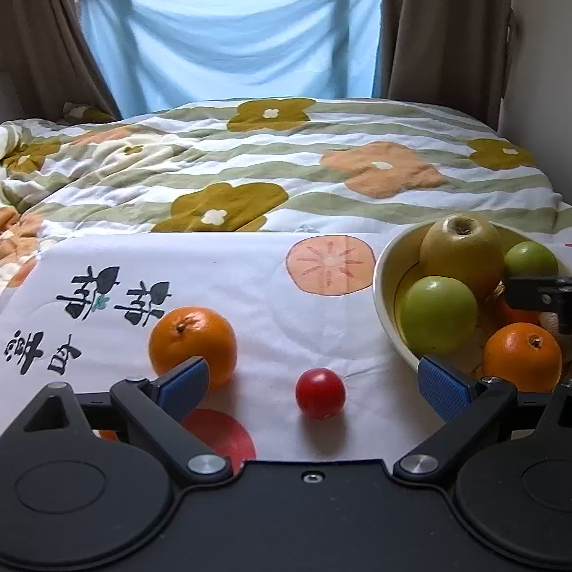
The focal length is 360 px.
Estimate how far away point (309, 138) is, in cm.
95.1
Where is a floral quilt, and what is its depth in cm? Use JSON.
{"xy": [264, 165], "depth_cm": 82.0}
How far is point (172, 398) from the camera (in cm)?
11.2
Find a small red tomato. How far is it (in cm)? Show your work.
Position in the image: (320, 394)
Edge pixels: (320, 368), (320, 419)
Size in pixels = 419 − 368 = 51 px
True size ≈ 3.2 cm
Depth = focal length × true size ÷ size in pixels = 360 × 3.2 ÷ 51 = 22.6 cm
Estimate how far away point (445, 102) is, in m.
1.301
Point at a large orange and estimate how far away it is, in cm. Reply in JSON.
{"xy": [192, 331], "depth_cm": 21.5}
